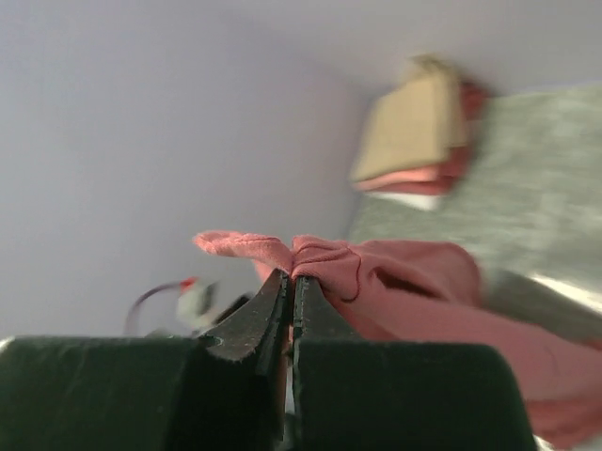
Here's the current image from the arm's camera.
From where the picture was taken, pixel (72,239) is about 734 millimeters away.
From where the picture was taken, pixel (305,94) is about 869 millimeters away.
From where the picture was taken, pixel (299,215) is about 924 millimeters away.
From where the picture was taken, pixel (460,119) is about 637 millimeters away.
